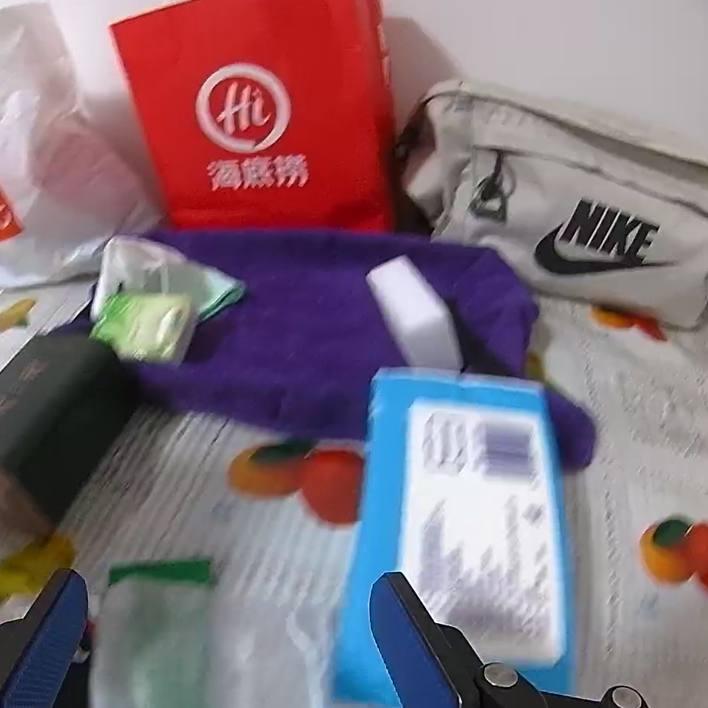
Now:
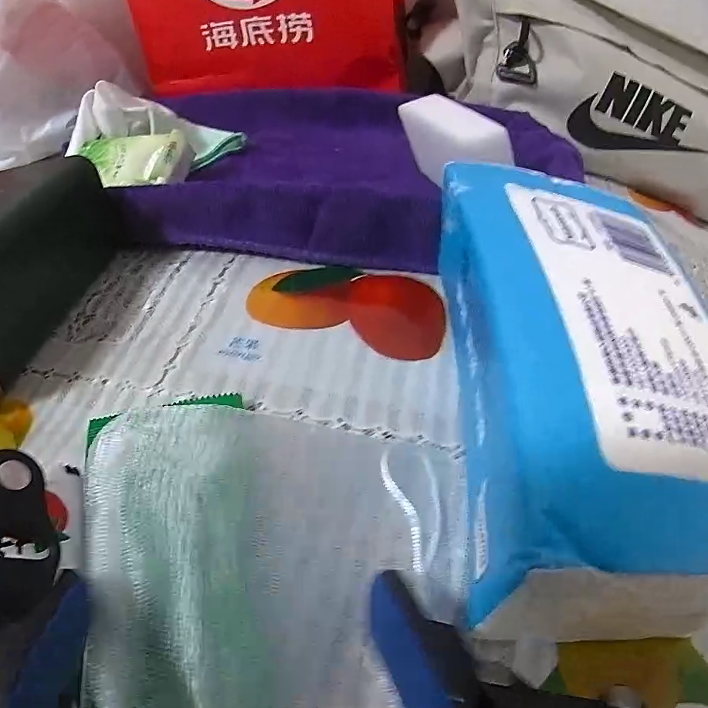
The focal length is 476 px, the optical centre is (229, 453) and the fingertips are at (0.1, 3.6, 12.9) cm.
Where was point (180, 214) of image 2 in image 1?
[181, 390]
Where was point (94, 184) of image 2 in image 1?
[114, 366]
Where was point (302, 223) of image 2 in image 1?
[270, 408]
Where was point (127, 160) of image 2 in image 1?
[143, 322]
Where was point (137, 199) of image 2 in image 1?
[149, 376]
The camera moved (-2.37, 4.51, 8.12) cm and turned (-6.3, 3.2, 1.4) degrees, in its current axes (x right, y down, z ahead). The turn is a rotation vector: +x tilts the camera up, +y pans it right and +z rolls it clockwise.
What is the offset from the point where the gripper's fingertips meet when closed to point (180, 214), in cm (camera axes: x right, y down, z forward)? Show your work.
Match in image 1: (181, 390)
Lens distortion: too large to triangulate
Estimated depth ~ 21.0 cm
Right of the camera ~ -2.4 cm
Down from the camera ~ -11.6 cm
From the fingertips = (right, down, depth) - fingertips = (-2.4, -11.6, 21.0) - (0.1, 3.6, 12.9) = (-2.5, -15.2, 8.1) cm
Between the fingers? no
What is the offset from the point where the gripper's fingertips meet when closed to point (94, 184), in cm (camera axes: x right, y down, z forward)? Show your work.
Match in image 1: (114, 366)
Lens distortion: too large to triangulate
Estimated depth ~ 20.1 cm
Right of the camera ~ -6.7 cm
Down from the camera ~ -13.2 cm
From the fingertips = (right, down, depth) - fingertips = (-6.7, -13.2, 20.1) - (0.1, 3.6, 12.9) = (-6.8, -16.8, 7.2) cm
Between the fingers? no
